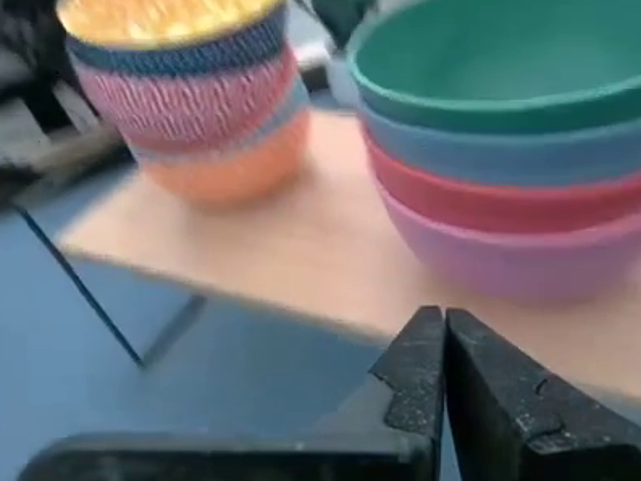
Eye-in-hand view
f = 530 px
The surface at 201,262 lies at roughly 13.5 in from the camera.
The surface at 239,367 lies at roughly 18.1 in from the camera.
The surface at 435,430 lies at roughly 2.4 in from the camera.
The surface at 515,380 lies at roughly 2.7 in from the camera.
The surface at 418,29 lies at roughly 10.7 in from the camera.
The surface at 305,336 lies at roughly 18.3 in from the camera.
